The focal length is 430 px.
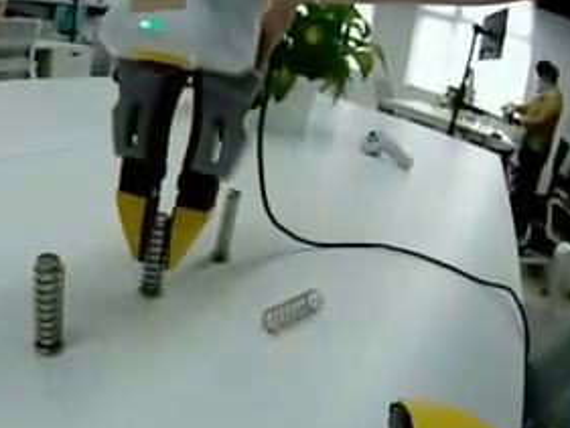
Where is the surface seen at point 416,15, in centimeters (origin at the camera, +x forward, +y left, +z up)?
(509.8, -188.6, 255.6)

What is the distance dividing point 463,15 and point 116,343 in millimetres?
5865

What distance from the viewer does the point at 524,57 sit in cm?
456.8

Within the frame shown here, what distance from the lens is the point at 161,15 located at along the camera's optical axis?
0.163m

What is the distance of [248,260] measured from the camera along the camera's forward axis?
14.00 inches

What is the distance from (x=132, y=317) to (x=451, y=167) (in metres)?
0.993

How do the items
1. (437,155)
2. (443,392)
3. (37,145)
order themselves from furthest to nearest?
(437,155) → (37,145) → (443,392)

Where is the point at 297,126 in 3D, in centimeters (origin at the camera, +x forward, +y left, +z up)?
(90.7, -3.0, 18.5)

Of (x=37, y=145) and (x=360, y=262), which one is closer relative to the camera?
(x=360, y=262)

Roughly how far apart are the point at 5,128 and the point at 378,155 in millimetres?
743

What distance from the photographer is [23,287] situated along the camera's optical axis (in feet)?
0.784

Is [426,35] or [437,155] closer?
[437,155]

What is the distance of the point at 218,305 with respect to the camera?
287 mm

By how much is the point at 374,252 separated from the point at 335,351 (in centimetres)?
18.2

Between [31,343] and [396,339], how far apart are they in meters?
0.244

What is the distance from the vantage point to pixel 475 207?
72.6 centimetres

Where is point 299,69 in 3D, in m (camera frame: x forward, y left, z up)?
(0.829, -0.037, 0.286)

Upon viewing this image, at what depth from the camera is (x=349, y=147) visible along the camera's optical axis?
3.088 feet

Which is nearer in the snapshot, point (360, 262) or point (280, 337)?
point (280, 337)

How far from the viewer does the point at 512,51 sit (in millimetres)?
4635

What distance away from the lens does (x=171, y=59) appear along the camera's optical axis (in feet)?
0.583

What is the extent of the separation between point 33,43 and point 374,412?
10.861 feet

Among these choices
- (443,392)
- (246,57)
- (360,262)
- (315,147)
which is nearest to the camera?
(246,57)
